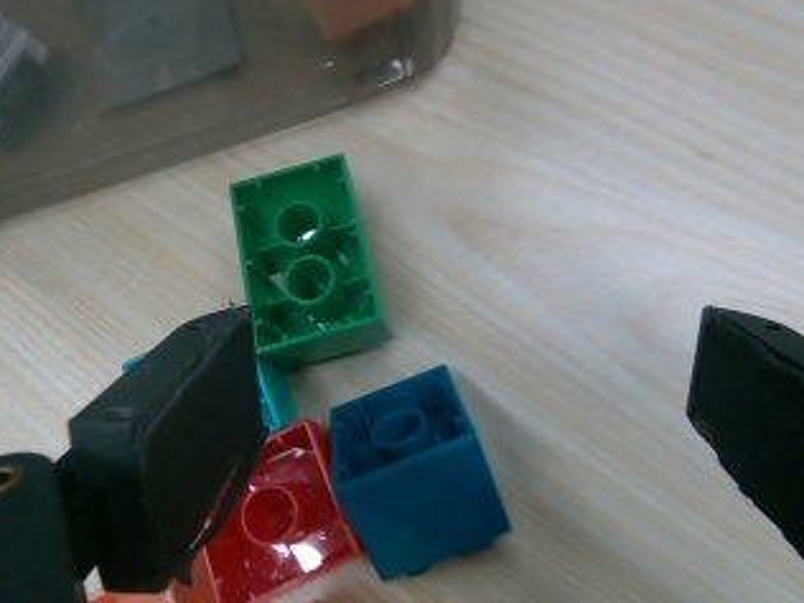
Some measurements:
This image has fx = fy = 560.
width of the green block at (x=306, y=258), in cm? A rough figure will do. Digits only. 3
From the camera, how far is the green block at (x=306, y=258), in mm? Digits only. 139
